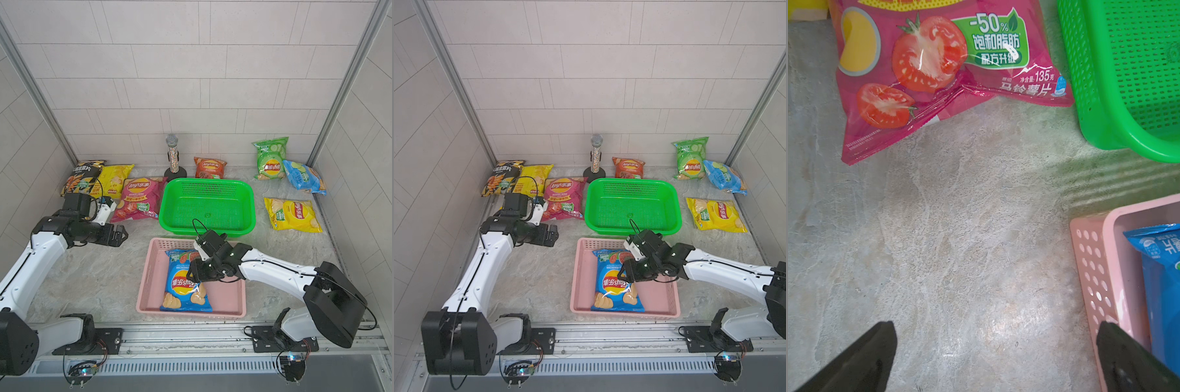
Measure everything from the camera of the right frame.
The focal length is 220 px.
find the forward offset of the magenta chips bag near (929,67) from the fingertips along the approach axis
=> 117 mm
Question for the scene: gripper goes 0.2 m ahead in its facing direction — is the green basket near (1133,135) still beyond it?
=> No
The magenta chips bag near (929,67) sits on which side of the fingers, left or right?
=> Left
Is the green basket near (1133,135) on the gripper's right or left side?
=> Right
